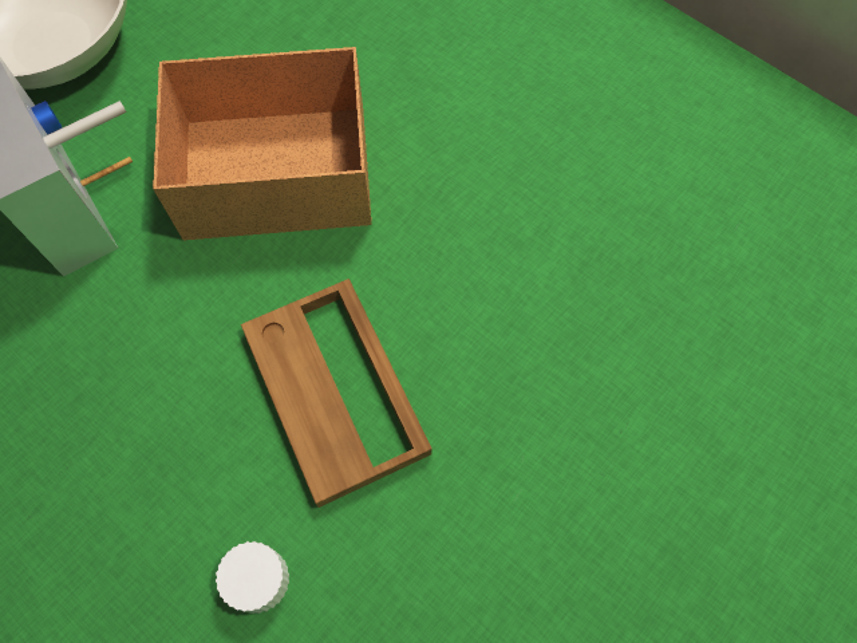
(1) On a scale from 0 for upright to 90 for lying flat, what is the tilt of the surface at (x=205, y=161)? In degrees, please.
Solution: About 90 deg.
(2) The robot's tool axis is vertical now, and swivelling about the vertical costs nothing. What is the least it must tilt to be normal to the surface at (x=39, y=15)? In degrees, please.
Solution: About 5 deg.
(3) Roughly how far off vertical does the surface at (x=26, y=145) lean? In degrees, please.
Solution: About 90 deg.
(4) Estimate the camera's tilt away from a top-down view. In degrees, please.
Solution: About 23 deg.
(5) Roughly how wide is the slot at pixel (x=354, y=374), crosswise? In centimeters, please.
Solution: About 3.1 centimeters.
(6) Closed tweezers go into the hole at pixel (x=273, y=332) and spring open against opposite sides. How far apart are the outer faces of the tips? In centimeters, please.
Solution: About 1.6 centimeters.
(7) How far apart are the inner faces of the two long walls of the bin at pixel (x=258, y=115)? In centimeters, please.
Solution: About 10.9 centimeters.
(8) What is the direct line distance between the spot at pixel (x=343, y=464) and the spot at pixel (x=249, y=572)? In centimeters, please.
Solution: About 9.2 centimeters.
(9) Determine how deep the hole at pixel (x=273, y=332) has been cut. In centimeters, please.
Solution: About 0.4 centimeters.
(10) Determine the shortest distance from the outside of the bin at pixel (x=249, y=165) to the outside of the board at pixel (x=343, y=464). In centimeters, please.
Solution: About 5.3 centimeters.
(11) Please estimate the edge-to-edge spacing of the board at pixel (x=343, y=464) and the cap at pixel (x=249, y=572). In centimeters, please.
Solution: About 4.0 centimeters.
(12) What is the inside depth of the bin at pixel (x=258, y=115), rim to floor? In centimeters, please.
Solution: About 7.3 centimeters.
